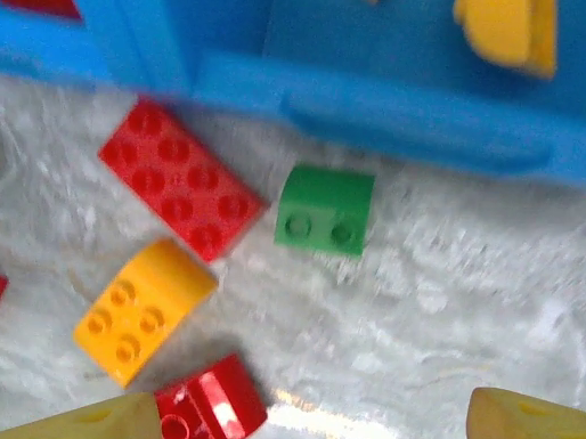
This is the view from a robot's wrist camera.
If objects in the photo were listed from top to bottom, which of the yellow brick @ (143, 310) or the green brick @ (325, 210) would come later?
The yellow brick
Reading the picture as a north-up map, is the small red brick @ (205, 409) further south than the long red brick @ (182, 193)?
Yes
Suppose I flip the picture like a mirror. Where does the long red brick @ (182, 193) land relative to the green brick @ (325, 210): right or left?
Right
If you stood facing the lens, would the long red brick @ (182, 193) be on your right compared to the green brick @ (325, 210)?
Yes
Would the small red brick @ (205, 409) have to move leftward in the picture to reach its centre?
No
